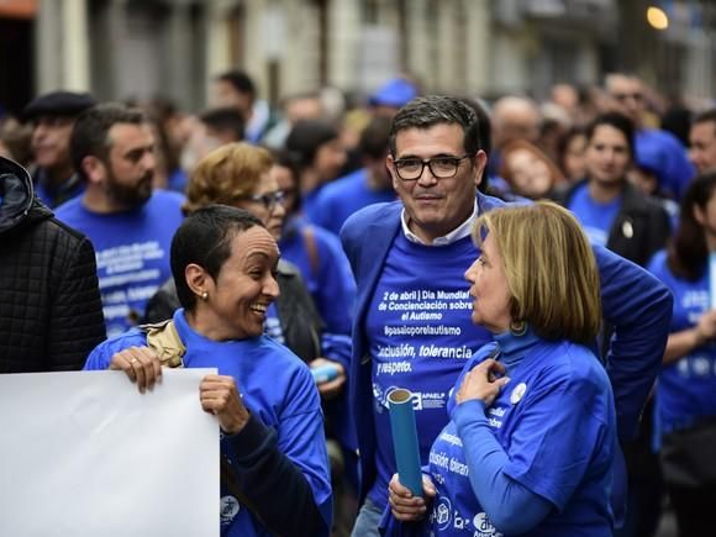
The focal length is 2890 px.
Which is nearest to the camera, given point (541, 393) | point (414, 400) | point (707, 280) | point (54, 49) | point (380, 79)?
point (541, 393)

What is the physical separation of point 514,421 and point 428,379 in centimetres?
145

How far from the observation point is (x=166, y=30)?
54.6 meters

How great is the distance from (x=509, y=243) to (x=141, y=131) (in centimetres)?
490

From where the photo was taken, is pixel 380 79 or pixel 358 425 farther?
pixel 380 79

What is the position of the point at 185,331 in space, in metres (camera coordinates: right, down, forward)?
(-0.46, 0.17, 7.71)

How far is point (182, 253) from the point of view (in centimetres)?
787

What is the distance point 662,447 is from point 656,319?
4.26m

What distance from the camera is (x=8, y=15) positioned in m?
44.1

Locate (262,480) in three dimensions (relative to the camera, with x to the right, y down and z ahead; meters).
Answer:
(-0.24, 0.53, 7.20)

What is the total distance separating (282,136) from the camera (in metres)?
25.6

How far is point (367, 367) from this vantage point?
359 inches

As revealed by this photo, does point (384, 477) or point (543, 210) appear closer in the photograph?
point (543, 210)

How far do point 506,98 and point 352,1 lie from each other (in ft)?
132

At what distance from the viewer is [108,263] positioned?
11678mm

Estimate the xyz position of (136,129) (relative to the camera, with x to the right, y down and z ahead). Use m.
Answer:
(-0.92, -0.58, 12.05)

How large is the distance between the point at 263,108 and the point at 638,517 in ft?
50.2

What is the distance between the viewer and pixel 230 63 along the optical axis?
5780 cm

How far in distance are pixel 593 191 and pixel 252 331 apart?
8.24m

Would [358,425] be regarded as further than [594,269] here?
Yes

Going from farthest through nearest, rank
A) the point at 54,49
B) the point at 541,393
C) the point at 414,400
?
the point at 54,49
the point at 414,400
the point at 541,393

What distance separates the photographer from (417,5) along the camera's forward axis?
235 ft

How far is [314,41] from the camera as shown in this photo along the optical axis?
205 feet
